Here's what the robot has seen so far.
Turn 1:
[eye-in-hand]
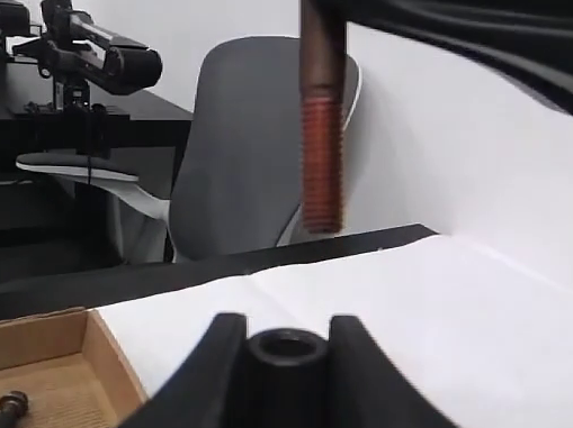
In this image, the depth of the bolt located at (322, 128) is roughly 0.1 m.
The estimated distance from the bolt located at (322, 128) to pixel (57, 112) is 1.2 m.
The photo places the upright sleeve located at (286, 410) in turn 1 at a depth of 0.1 m.
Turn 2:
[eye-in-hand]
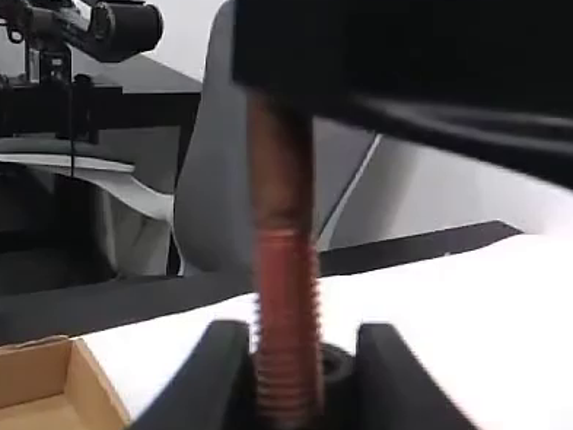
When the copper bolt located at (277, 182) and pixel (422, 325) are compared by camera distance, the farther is pixel (422, 325).
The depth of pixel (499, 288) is 0.7 m.
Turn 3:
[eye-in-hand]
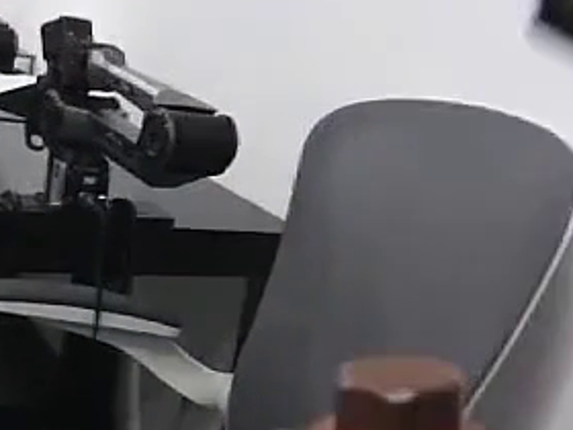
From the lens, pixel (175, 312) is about 1.4 m away.
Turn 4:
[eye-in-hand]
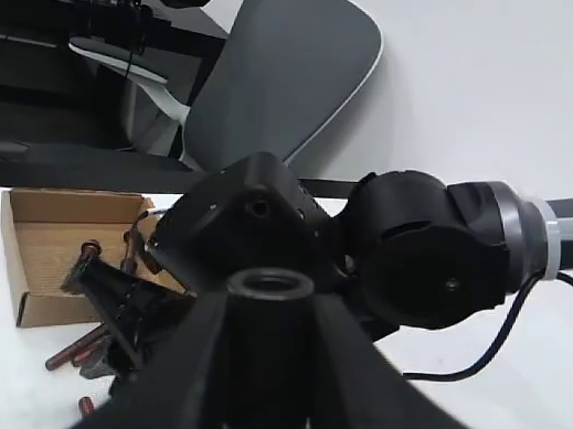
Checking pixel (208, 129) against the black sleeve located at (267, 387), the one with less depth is the black sleeve located at (267, 387).
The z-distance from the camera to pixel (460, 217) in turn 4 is 0.3 m.
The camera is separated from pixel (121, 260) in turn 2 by 2.0 m.
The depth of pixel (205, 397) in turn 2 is 0.1 m.
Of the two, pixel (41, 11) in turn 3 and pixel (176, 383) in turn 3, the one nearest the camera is pixel (176, 383) in turn 3.
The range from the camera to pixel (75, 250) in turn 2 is 2.2 m.
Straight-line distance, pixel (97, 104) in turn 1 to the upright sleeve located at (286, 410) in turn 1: 1.3 m.
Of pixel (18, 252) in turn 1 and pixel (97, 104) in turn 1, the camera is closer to pixel (97, 104) in turn 1.
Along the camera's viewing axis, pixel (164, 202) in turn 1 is 1.3 m out.
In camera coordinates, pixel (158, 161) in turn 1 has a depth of 1.4 m.
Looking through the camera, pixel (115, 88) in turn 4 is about 2.2 m away.
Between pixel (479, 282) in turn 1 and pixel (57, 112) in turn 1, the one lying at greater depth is pixel (57, 112) in turn 1.
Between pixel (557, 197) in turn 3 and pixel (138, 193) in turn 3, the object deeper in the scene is pixel (138, 193) in turn 3.
